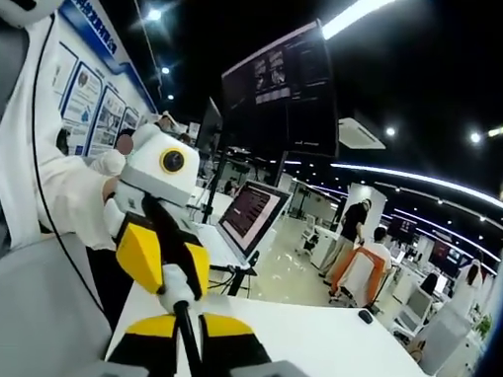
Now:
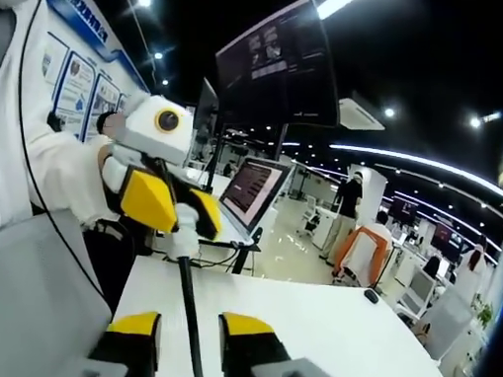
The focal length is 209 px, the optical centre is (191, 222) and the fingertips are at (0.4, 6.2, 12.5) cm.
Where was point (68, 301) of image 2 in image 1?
[71, 319]
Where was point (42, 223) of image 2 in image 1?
[51, 246]
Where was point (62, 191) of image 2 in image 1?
[72, 216]
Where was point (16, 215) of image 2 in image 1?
[26, 237]
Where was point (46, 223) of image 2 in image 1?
[55, 245]
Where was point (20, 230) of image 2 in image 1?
[31, 252]
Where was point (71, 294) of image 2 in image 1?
[74, 312]
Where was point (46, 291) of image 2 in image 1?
[53, 309]
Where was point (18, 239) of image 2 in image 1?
[29, 261]
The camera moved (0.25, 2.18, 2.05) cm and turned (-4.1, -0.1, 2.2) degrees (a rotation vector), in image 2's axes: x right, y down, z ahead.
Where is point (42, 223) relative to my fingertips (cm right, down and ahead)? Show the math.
Same point in image 1: (51, 246)
Lens distortion: too large to triangulate
Estimated depth ≈ 24.5 cm
Right of the camera ≈ -21.3 cm
Down from the camera ≈ 0.1 cm
Offset = (right, down, depth) - fingertips = (-21.3, 0.1, 24.5) - (0.4, 6.2, 12.5) = (-21.7, -6.1, 12.0) cm
Is that point where the fingertips would close? no
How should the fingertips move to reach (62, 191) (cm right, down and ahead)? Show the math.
Same point in image 1: (72, 216)
Lens distortion: too large to triangulate
Estimated depth ≈ 24.6 cm
Right of the camera ≈ -17.7 cm
Down from the camera ≈ -4.2 cm
Offset = (right, down, depth) - fingertips = (-17.7, -4.2, 24.6) - (0.4, 6.2, 12.5) = (-18.1, -10.4, 12.1) cm
Is that point where the fingertips would close? no
